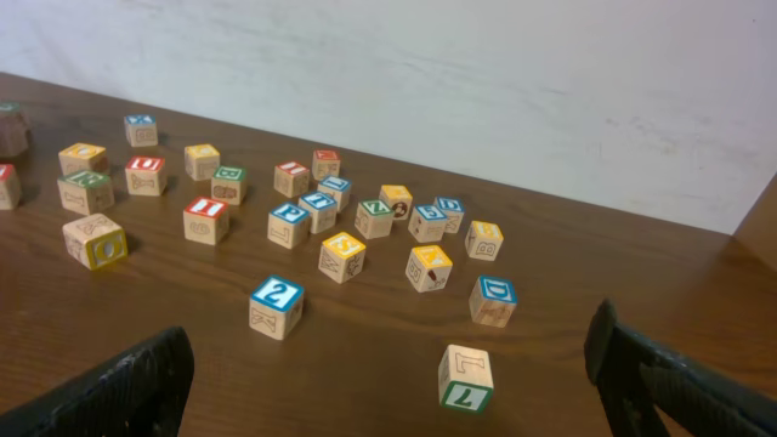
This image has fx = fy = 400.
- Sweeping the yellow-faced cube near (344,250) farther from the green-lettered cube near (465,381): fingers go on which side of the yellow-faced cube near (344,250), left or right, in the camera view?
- right
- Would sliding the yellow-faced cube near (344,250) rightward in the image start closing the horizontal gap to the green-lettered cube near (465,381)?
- yes
